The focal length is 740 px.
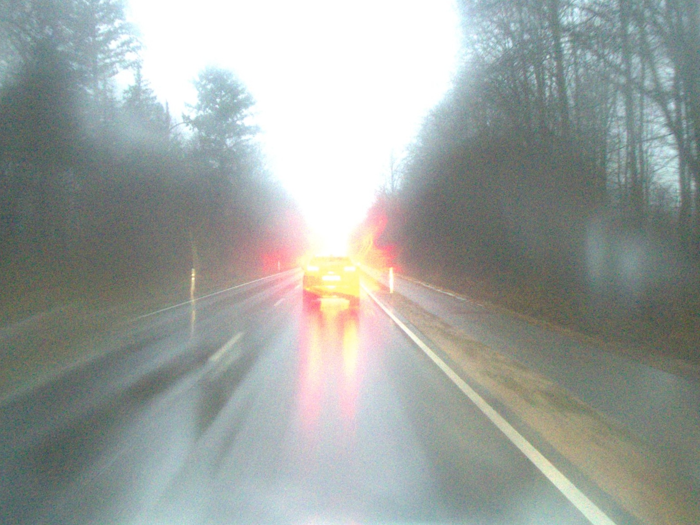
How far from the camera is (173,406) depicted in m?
7.67

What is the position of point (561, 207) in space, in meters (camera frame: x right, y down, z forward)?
(10.24, -2.54, 35.81)

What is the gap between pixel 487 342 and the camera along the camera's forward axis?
13734 mm

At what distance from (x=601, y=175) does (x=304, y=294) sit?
1304 cm

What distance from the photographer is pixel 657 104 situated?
22.4 m

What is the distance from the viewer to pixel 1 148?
21852mm

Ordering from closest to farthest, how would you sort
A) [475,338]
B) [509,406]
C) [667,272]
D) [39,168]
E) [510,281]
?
[509,406] → [475,338] → [667,272] → [39,168] → [510,281]

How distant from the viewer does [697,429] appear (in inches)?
284

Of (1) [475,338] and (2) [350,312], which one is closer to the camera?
(1) [475,338]

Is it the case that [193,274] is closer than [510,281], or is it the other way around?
[193,274]

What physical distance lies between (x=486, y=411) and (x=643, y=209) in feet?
73.6

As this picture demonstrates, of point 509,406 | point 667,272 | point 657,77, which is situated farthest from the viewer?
point 657,77

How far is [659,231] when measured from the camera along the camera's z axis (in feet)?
69.2

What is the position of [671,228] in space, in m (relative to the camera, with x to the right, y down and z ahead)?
(8.99, -0.91, 20.74)

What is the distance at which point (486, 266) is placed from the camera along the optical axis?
44.9 metres

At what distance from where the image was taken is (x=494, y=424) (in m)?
7.23

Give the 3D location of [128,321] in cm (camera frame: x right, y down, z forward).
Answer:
(-546, 139, 1820)

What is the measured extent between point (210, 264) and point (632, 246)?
56.8 ft

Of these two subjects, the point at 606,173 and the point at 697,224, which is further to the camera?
the point at 606,173

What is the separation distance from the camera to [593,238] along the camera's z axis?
24.8m

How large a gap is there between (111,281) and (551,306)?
22.1 m

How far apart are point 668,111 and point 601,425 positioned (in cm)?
1767

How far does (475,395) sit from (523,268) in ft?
87.0
